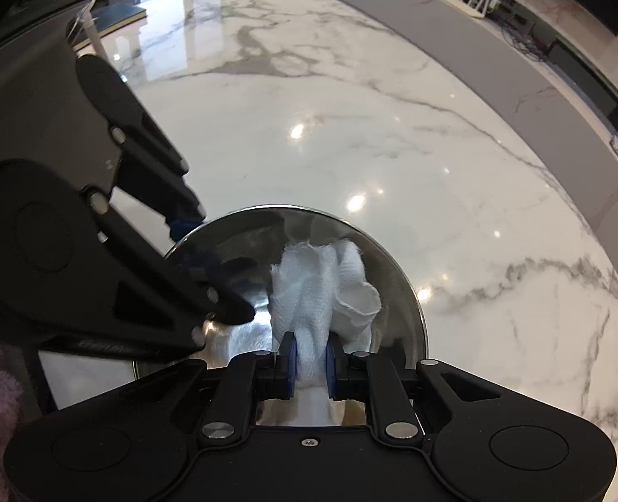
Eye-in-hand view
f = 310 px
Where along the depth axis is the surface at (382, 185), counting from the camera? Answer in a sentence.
Seen from the camera, the surface at (382, 185) lies at a depth of 25.5 cm.

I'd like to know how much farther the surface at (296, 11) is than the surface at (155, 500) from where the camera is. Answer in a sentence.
The distance from the camera to the surface at (296, 11) exceeds that to the surface at (155, 500) by 37.7 cm.

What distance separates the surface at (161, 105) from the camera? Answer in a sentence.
Measured from the camera, the surface at (161, 105) is 26.6 cm away.

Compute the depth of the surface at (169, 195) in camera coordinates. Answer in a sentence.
Looking through the camera, the surface at (169, 195) is about 13.2 cm away.

